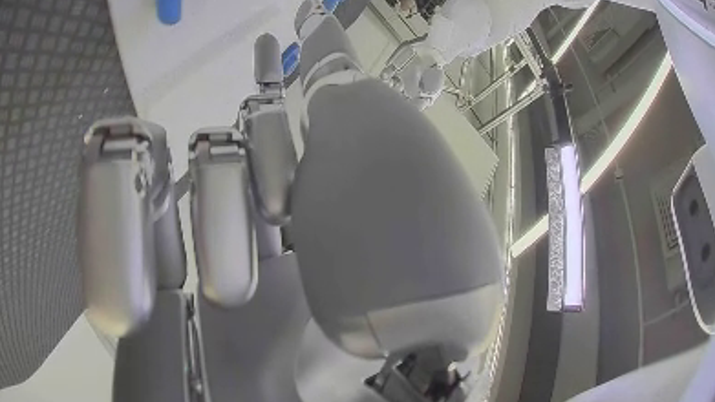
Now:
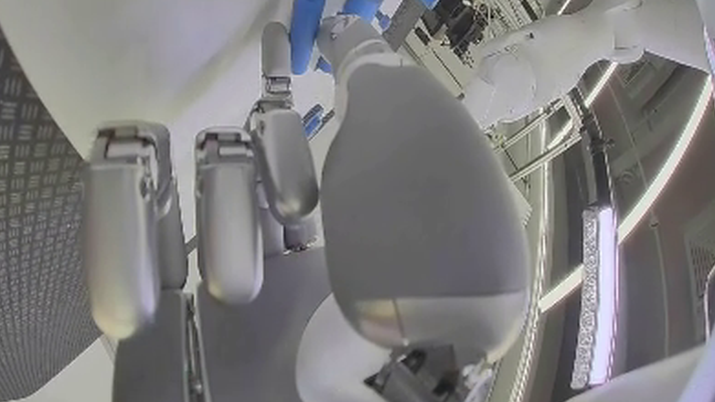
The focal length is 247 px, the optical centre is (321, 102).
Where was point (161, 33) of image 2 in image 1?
out of view
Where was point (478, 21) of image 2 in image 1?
out of view
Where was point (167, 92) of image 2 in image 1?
out of view
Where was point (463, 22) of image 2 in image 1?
out of view
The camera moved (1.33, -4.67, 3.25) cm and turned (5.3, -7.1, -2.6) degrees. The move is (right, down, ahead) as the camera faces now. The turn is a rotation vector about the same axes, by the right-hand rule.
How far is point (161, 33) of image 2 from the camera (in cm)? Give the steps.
Match in image 1: out of view, so can't triangulate
Depth by eye ~ 8.1 cm
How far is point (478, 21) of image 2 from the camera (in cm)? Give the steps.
Match in image 1: out of view, so can't triangulate
Depth by eye ~ 161.8 cm
